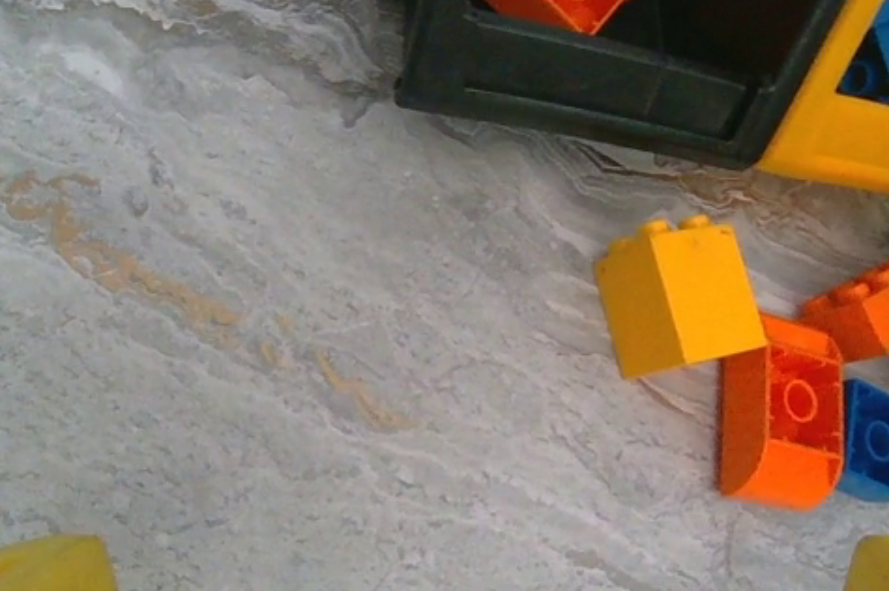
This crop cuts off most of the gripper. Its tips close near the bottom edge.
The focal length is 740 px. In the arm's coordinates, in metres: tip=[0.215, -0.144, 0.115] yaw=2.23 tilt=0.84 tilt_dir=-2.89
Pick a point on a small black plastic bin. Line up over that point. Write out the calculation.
Small black plastic bin: at (693, 72)
Spot straight below the gripper: (311, 557)
Gap right in the image ≈ 0.091 m
Gap up in the image ≈ 0.134 m
Image right, in the arm's axes = (cos(yaw), sin(yaw)) = (cos(2.23), sin(2.23)) = (-0.612, 0.790)
Image up, in the arm's axes = (-sin(yaw), cos(yaw)) = (-0.790, -0.612)
Move = gap right × image right + gap up × image up = 0.091 × (-0.612, 0.790) + 0.134 × (-0.790, -0.612) = (-0.162, -0.010) m
New position = tip + move = (0.215, -0.144) + (-0.162, -0.010) = (0.053, -0.154) m
Length of the move = √((-0.162)² + (-0.010)²) = 0.162 m
Already lined up (within 0.02 m)? 0.162 ≥ 0.02, so no
